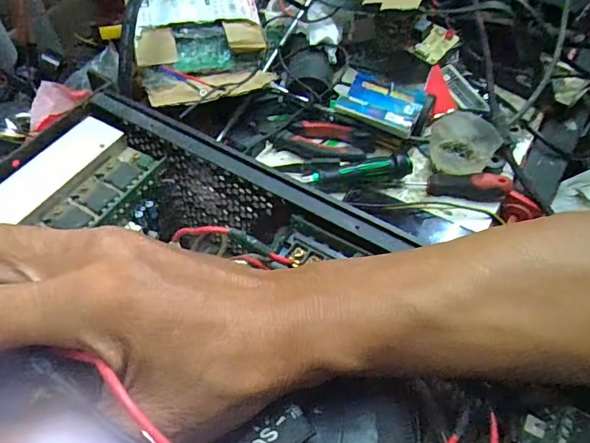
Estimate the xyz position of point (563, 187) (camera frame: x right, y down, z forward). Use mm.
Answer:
(369, -46, 654)

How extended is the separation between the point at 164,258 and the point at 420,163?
369 millimetres

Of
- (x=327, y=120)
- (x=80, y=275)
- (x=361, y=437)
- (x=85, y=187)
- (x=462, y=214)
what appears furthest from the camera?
(x=327, y=120)

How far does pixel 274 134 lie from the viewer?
0.501 m

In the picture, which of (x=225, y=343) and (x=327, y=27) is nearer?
(x=225, y=343)

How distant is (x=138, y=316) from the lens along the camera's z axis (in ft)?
0.545

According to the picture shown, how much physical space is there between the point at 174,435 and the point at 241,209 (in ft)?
0.659

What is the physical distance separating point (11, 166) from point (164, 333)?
21.0 centimetres

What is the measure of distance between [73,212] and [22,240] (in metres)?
0.124

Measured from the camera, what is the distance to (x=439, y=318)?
0.199 meters

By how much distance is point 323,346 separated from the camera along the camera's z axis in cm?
19.3

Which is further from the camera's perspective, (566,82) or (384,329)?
(566,82)

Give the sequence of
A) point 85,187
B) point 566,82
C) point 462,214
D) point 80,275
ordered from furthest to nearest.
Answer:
point 566,82
point 462,214
point 85,187
point 80,275

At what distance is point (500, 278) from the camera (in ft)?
0.675

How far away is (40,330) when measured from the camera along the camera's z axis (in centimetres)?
15.8

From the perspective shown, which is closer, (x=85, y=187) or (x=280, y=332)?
(x=280, y=332)

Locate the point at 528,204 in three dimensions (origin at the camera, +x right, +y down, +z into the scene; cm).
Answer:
(23.4, -1.7, 47.5)

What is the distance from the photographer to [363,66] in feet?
1.933

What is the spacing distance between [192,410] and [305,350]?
48mm

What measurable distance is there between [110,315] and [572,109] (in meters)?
0.569

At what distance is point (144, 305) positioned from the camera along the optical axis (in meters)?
0.167

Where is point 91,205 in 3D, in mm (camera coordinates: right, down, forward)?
(-131, -11, 305)

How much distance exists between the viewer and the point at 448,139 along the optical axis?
19.59 inches
